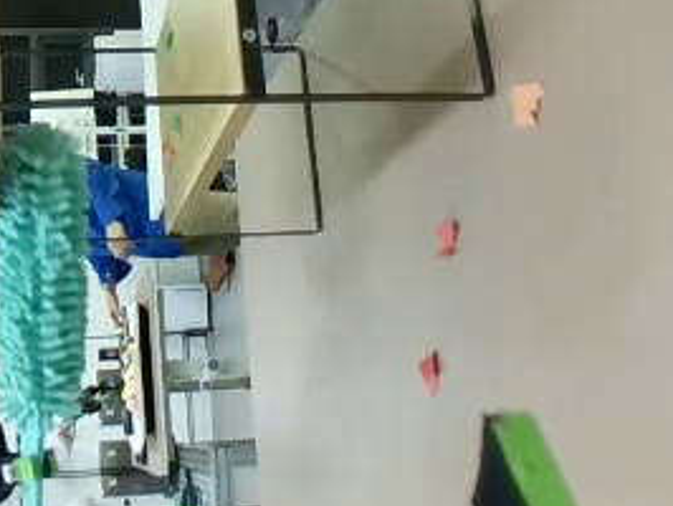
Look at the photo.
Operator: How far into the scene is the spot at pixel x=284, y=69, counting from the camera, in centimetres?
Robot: 104.8 centimetres
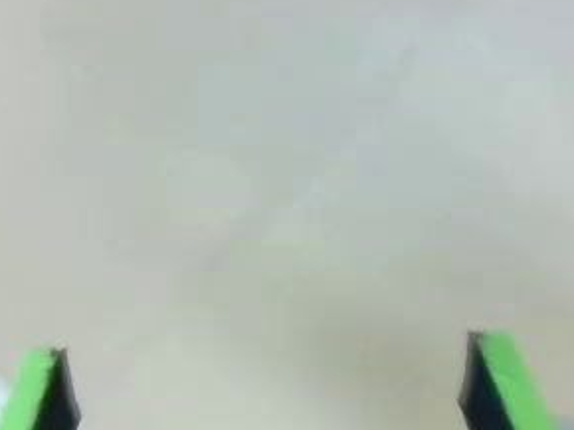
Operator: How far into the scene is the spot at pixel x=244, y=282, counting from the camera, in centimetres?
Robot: 36.1 centimetres
